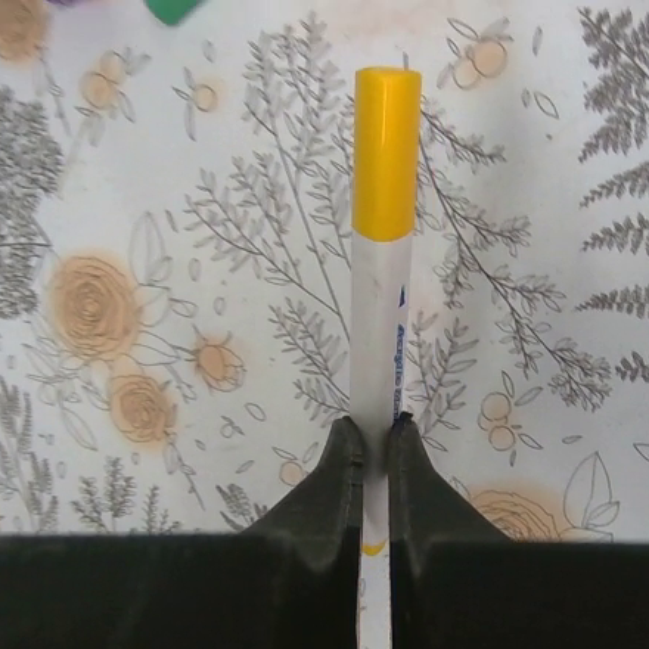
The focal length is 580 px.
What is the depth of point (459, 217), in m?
0.178
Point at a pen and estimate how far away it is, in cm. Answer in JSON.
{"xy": [387, 92], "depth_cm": 10.2}
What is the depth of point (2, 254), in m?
0.222
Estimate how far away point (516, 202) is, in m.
0.173
